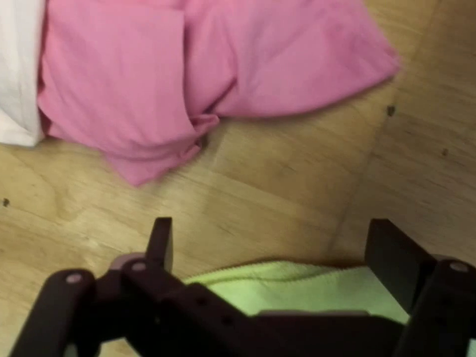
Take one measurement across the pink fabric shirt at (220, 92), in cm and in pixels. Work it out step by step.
Actual size ~ 17.9 cm
Endpoints: (38, 92), (357, 92)
Apparent size = 357 - 38 = 319 px
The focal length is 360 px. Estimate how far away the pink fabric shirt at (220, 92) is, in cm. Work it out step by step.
Distance from the camera = focal length * actual size / apparent size = 360 * 17.9 / 319 = 20.2 cm
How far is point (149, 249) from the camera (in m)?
0.127
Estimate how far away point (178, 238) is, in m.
0.255
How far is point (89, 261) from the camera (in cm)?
26.6
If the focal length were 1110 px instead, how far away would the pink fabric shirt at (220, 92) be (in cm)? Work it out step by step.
Distance from the camera = focal length * actual size / apparent size = 1110 * 17.9 / 319 = 62.3 cm
